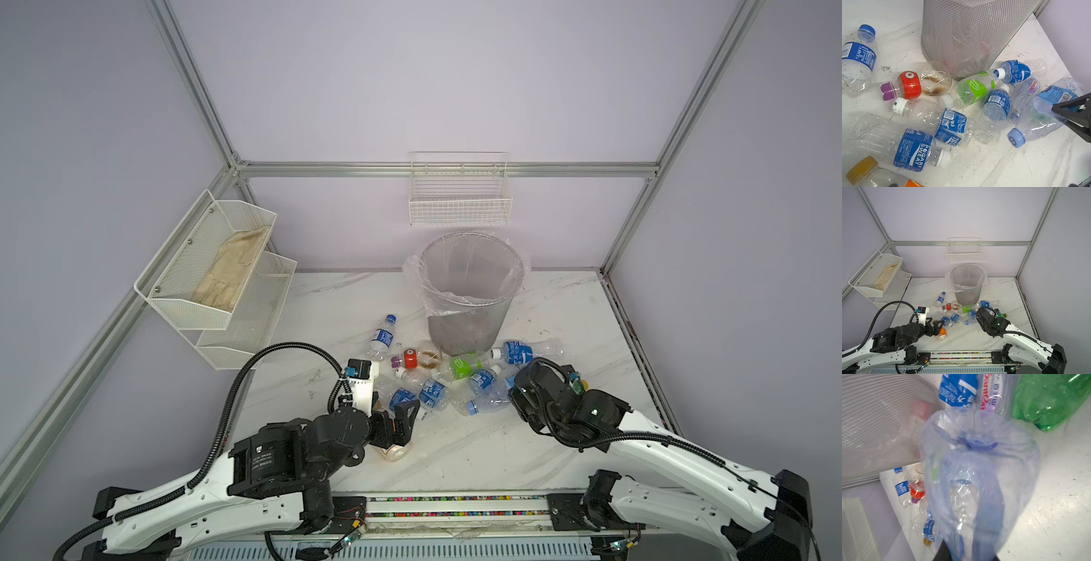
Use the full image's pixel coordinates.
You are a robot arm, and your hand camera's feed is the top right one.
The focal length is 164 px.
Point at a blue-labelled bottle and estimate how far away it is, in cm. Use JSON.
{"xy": [912, 149], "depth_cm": 27.1}
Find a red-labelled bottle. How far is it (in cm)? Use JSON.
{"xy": [907, 85], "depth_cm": 33.1}
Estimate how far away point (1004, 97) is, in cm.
40.5
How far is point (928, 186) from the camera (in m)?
0.309
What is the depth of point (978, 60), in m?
0.397
